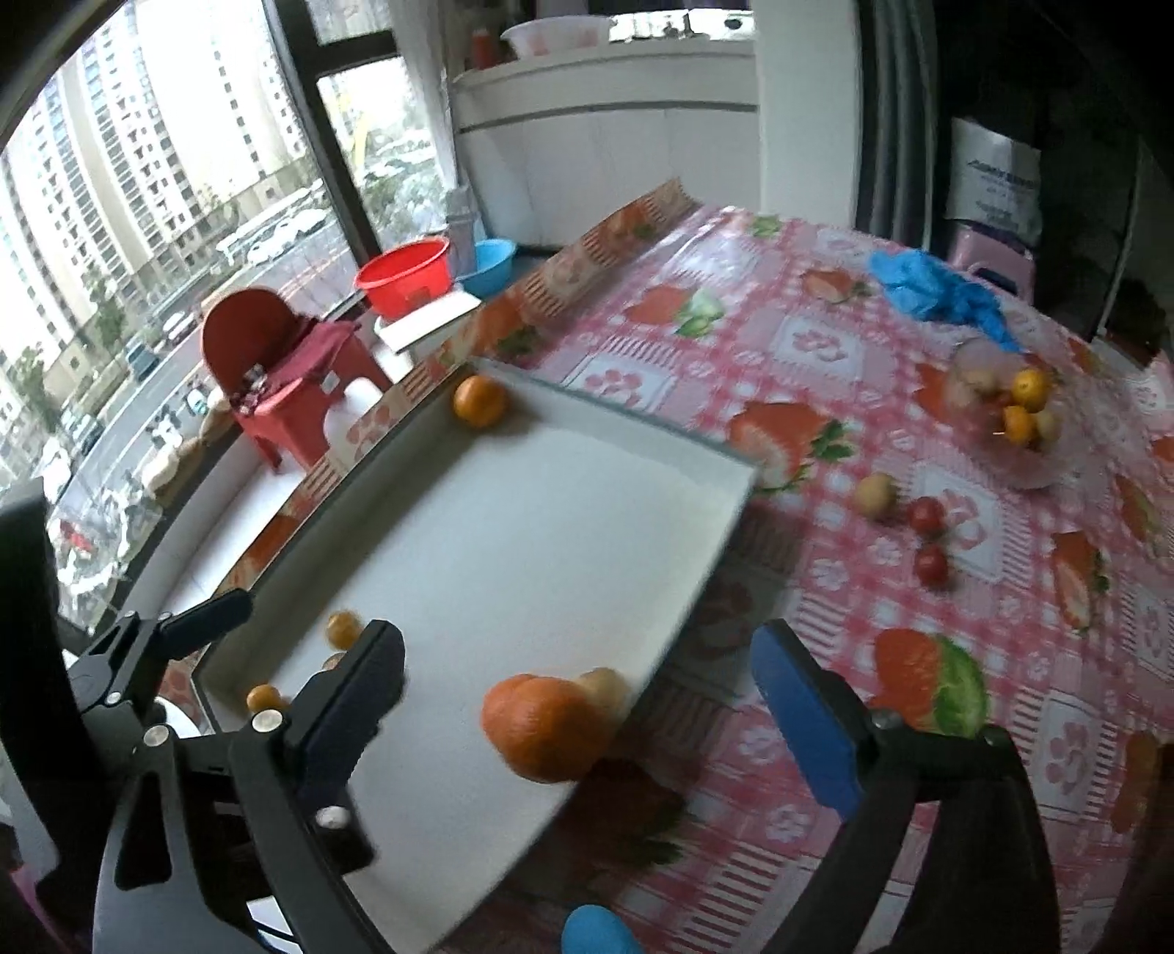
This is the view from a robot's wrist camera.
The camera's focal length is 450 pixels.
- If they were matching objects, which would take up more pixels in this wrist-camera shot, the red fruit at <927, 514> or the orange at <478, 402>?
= the red fruit
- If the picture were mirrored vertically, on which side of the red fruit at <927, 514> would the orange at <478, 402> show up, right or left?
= left
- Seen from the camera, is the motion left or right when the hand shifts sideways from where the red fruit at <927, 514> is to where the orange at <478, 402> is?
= left
